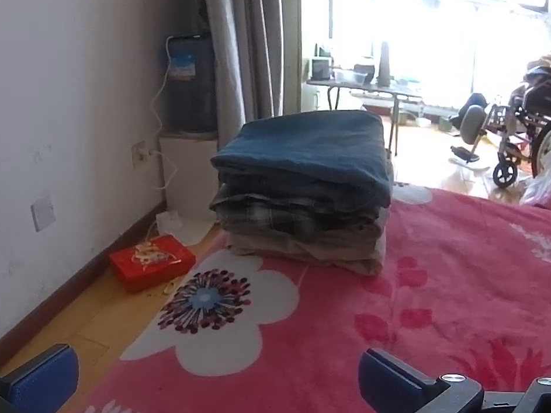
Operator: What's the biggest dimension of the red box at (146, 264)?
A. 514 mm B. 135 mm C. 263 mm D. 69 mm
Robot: C
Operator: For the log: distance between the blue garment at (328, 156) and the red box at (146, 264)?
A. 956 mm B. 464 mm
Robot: A
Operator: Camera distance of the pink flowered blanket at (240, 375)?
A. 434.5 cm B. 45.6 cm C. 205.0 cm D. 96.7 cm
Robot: B
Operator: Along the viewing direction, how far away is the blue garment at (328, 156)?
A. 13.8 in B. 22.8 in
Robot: B
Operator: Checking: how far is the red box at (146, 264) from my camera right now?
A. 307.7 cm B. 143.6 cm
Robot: B
